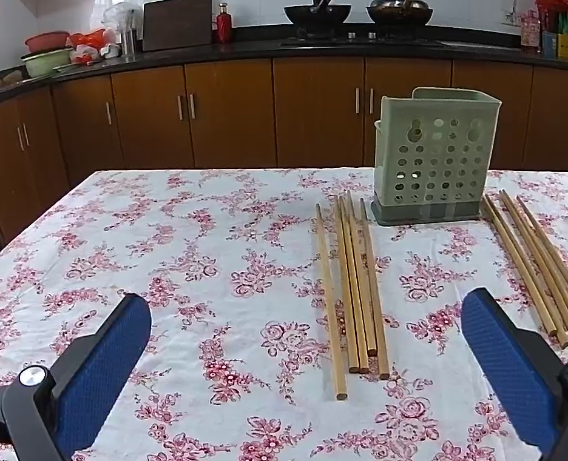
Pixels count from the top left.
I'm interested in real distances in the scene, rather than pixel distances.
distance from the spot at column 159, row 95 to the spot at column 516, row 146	1.7 m
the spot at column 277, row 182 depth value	0.5 m
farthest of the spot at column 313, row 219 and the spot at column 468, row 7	The spot at column 468, row 7
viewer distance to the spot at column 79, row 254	0.4 m
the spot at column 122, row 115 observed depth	1.6 m
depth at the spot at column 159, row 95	1.5 m
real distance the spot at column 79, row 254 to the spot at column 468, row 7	2.2 m
